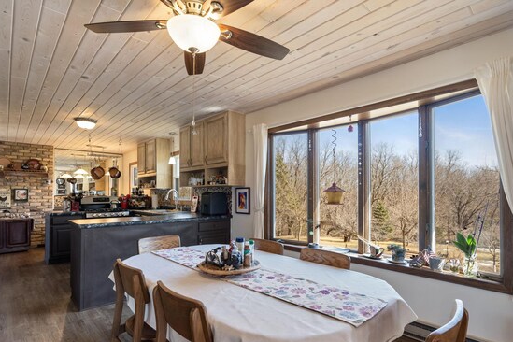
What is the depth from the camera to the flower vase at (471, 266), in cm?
221.9
